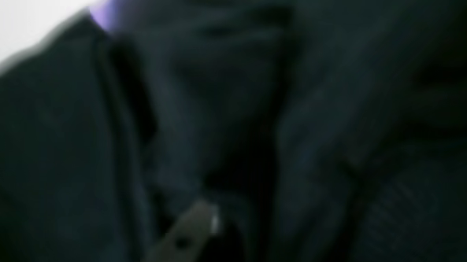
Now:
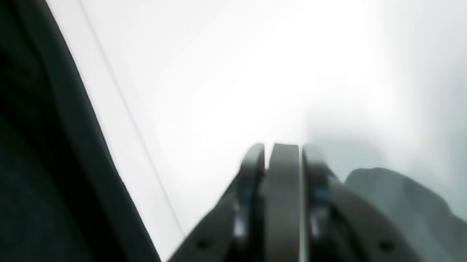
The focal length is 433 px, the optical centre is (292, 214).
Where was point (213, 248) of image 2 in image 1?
on the gripper
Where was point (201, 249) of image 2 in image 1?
on the gripper
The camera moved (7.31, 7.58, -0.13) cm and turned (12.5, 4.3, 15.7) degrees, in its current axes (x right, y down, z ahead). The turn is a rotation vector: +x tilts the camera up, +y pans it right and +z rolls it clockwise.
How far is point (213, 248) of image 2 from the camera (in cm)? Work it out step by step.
Same point in image 1: it moves with the camera, so can't triangulate
Estimated depth ≈ 8.5 cm
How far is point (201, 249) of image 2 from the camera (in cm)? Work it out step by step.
Same point in image 1: it moves with the camera, so can't triangulate
Estimated depth ≈ 8.5 cm
